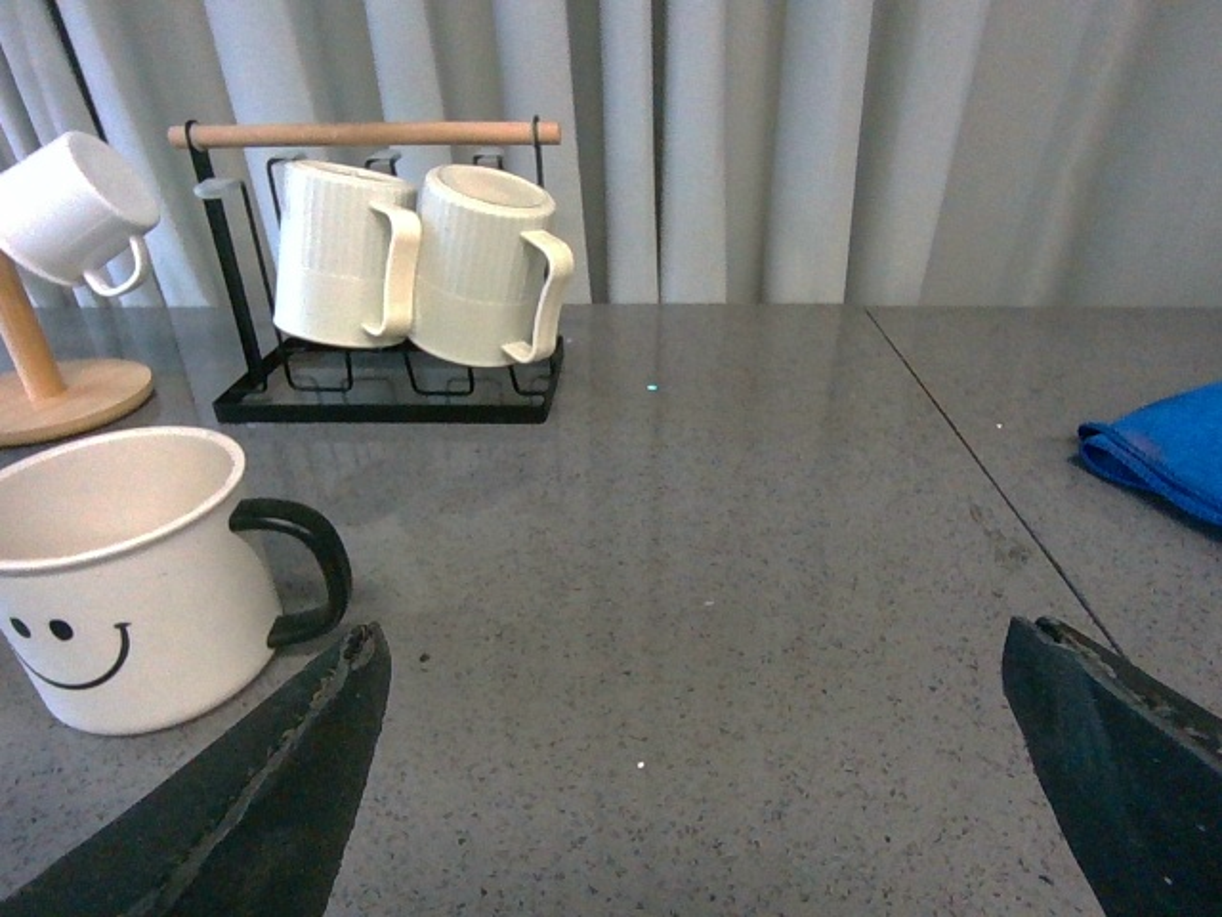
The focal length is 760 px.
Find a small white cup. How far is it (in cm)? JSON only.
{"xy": [350, 247], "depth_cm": 43.6}
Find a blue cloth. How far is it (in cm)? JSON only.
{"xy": [1159, 449], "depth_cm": 41.1}
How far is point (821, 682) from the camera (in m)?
0.303
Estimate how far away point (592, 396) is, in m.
0.538
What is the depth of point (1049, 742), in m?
0.090
